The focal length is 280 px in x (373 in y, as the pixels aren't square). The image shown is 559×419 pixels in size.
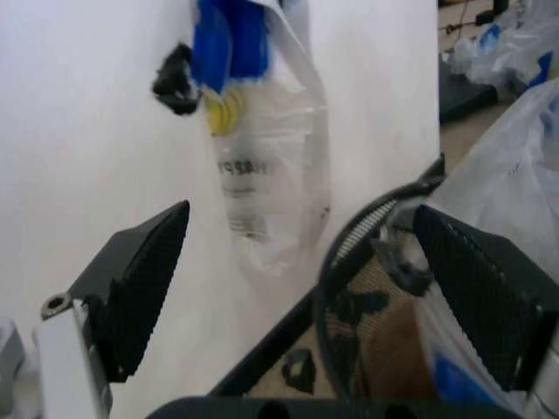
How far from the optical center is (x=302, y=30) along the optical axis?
0.432 m

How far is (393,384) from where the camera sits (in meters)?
0.452

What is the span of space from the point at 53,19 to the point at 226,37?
0.166 m

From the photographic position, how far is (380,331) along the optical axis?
51.3cm

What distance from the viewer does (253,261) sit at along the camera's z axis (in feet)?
1.354

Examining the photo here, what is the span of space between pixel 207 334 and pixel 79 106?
0.928ft

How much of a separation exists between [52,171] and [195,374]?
0.931 ft

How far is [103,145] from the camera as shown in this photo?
31.4 centimetres

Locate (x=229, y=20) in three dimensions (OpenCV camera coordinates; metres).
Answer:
(-0.054, -0.161, 0.315)

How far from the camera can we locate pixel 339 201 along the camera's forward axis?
555mm

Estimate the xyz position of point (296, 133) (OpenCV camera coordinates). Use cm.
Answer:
(2.3, -7.3, 35.1)

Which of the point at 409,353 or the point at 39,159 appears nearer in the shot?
the point at 39,159

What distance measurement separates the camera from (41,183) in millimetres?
289

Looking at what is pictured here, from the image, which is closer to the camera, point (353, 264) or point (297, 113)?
point (297, 113)

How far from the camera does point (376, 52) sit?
1.766 feet

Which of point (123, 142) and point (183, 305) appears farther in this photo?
point (183, 305)

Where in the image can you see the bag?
[524,158]

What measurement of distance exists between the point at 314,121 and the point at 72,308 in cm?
30.4
